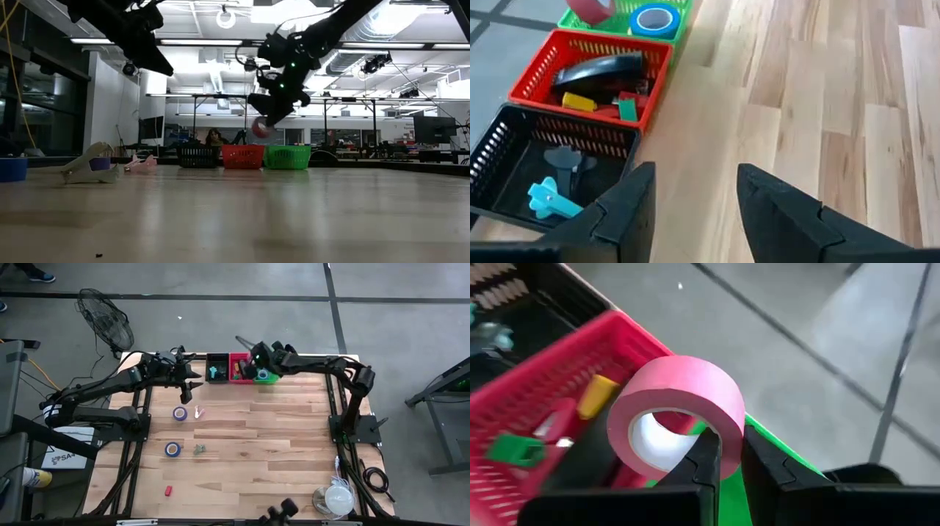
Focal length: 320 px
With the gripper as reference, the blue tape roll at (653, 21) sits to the left.
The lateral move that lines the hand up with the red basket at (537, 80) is sixteen centimetres left.
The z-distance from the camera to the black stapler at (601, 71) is thirty-five centimetres.
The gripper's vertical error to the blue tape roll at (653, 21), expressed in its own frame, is four centimetres up.
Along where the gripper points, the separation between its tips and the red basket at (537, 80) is twenty-seven centimetres.
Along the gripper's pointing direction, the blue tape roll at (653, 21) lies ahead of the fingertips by thirty-two centimetres.
